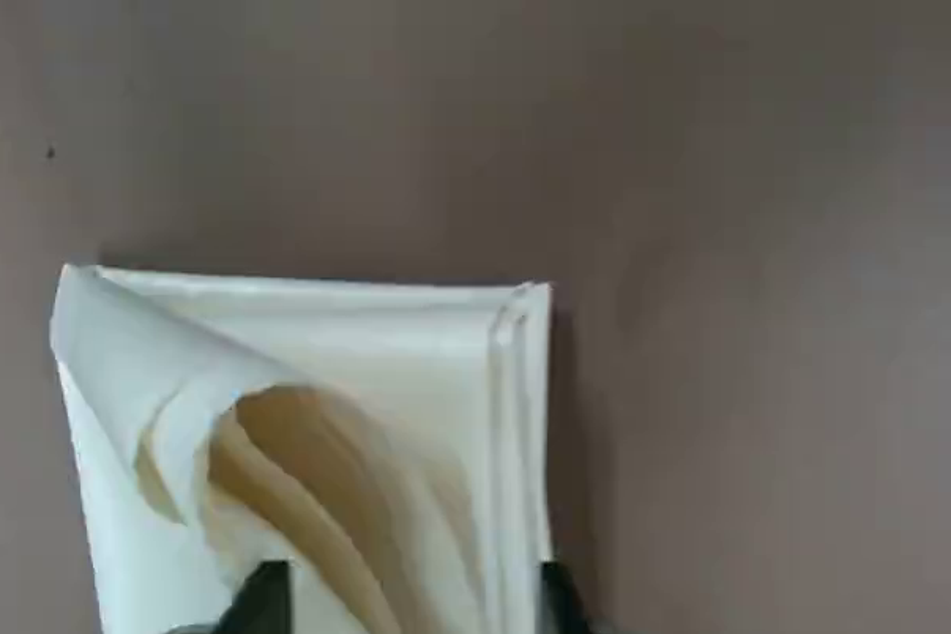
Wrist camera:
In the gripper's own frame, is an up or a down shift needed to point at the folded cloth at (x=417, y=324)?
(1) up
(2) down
1

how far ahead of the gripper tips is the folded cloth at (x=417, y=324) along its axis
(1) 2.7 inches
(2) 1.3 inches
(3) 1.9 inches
1

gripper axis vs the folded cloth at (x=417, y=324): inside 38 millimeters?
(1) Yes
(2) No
2

